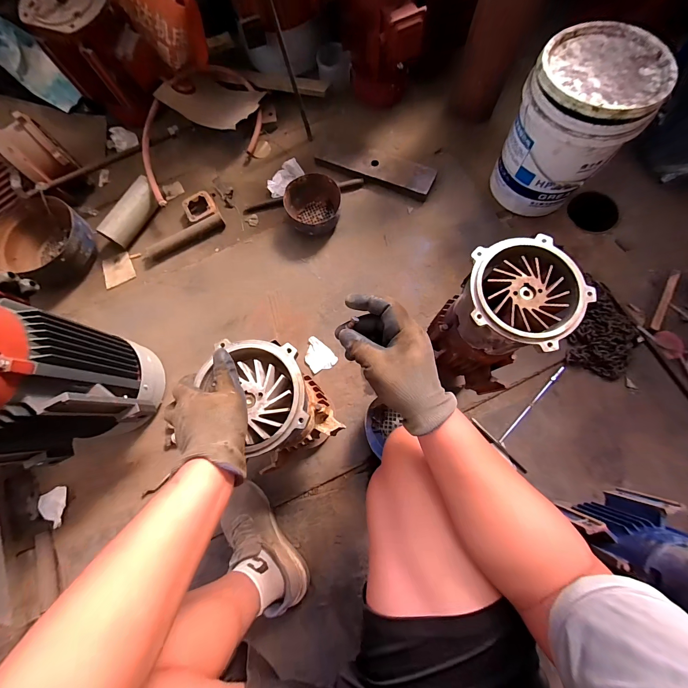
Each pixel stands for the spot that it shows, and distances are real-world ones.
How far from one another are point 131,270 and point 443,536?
1144 millimetres

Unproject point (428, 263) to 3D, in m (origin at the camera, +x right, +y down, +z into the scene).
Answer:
(0.266, -0.254, 0.964)

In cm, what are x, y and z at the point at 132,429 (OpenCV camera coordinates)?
(-57.2, 23.0, 83.0)

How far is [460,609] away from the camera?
35.5cm

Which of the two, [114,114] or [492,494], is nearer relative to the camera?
[492,494]

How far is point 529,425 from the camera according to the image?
813mm

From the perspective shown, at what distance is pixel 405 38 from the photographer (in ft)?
2.896

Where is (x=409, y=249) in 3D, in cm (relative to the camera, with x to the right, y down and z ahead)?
(21.0, -30.4, 98.7)

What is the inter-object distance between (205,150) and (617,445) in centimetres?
156.0

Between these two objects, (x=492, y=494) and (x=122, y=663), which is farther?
(x=492, y=494)

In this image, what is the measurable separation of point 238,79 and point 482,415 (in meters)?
1.440

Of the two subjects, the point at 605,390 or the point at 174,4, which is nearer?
the point at 605,390

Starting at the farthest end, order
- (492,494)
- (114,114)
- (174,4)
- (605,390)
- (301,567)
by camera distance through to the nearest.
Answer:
(114,114)
(174,4)
(605,390)
(301,567)
(492,494)

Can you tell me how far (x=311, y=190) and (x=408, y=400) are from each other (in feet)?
2.915

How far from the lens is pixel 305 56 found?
1.086m

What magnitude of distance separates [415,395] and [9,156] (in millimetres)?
1333

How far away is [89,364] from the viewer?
0.640m

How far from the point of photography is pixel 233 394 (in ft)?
1.227

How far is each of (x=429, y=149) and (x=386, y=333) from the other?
1.057m

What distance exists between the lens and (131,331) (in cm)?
94.0

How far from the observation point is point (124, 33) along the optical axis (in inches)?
37.68

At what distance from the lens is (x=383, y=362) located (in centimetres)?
33.3

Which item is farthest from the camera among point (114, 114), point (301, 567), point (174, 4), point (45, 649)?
point (114, 114)
